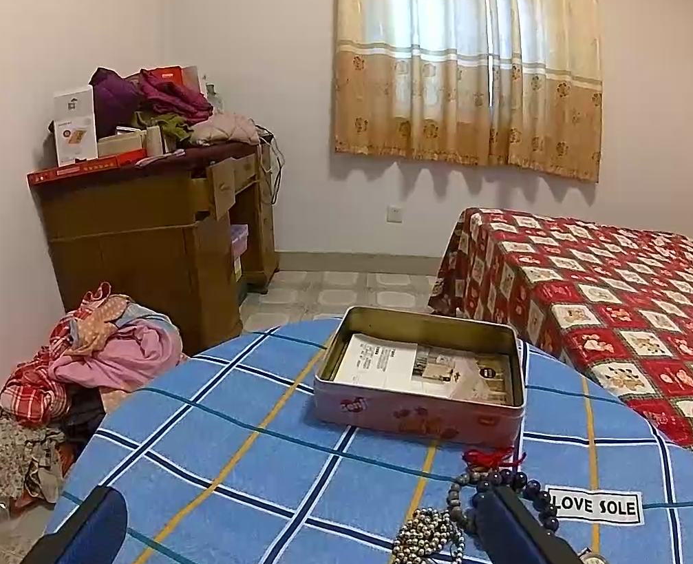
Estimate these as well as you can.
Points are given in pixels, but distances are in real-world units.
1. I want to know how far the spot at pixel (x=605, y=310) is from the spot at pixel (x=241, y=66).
2.124 m
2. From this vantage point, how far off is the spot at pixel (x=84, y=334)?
1.038 m
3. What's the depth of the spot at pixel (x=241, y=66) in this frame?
2.074 m
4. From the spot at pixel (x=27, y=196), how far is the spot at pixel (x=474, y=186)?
2.126 m
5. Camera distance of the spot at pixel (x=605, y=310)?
0.670 m
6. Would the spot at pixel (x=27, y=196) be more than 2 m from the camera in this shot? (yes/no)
No
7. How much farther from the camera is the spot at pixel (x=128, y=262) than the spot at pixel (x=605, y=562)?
1.023 m
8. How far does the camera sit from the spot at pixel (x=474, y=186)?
2.287 m
